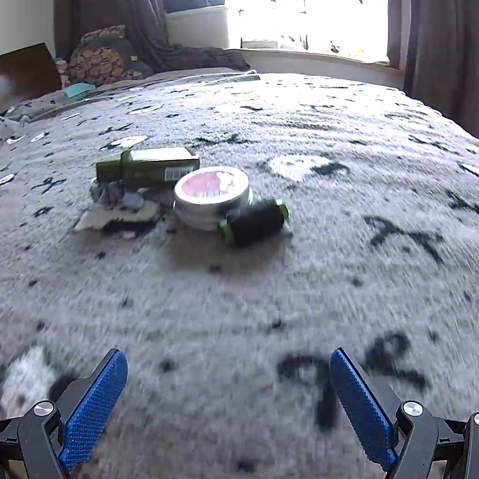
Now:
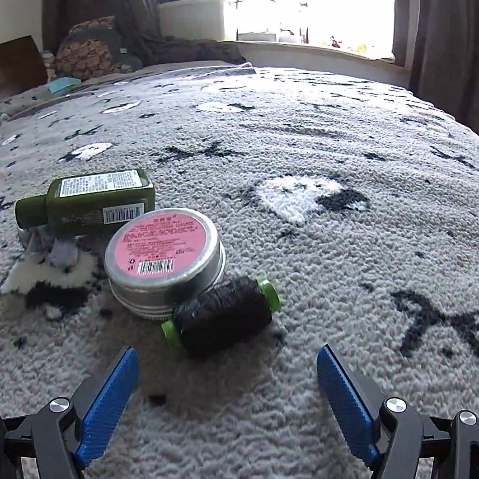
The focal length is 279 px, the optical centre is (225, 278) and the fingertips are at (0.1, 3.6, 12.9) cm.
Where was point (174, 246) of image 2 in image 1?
[221, 185]
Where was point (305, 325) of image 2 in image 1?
[306, 230]
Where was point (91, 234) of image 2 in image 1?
[152, 188]
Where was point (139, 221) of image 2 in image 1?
[195, 173]
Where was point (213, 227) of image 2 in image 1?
[244, 176]
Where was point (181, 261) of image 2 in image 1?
[227, 192]
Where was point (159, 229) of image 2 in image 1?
[209, 177]
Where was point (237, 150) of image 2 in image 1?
[251, 139]
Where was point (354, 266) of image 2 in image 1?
[337, 203]
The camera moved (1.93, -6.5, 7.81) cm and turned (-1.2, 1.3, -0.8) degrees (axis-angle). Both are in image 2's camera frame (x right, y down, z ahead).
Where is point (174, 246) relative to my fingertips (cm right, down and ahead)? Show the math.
In image 1: (221, 185)
Lens distortion: small
With the camera's turn undone = (221, 185) rotated by (1.2, -1.3, 0.8) degrees = (216, 178)
Parallax in y = 178 - 246 = -68 px
Pixels from centre = 178 - 278 = -100 px
Depth = (focal length * move down - pixels from centre * move ahead) / parallax = (279 * (-6.5) - (-100) * 7.81) / (-68) = (-1813.5 - (-781)) / (-68) = -1032.5 / (-68) = 15.2 cm
Right of the camera = (x - centre x) * depth / focal length = (174 - 225) * 15.2 / 279 = -2.8 cm
Down from the camera = (y - centre y) * depth / focal length = (246 - 278) * 15.2 / 279 = -1.7 cm
From the fingertips = (right, down, depth) - fingertips = (-2.8, -1.7, 15.2) - (0.1, 3.6, 12.9) = (-2.9, -5.3, 2.3) cm
Would closing now pinch that exact spot? no
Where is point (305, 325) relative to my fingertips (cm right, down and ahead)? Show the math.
In image 1: (306, 230)
Lens distortion: small
With the camera's turn undone = (306, 230) rotated by (1.2, -1.3, 0.8) degrees = (300, 225)
Parallax in y = 225 - 325 = -100 px
Pixels from centre = 225 - 278 = -53 px
Depth = (focal length * move down - pixels from centre * move ahead) / parallax = (279 * (-6.5) - (-53) * 7.81) / (-100) = (-1813.5 - (-413.93)) / (-100) = -1399.57 / (-100) = 14.0 cm
Right of the camera: about 4.2 cm
Down from the camera: about 2.5 cm
From the fingertips = (right, down, depth) - fingertips = (4.2, 2.5, 14.0) - (0.1, 3.6, 12.9) = (4.1, -1.1, 1.1) cm
Would closing now pinch that exact spot? maybe
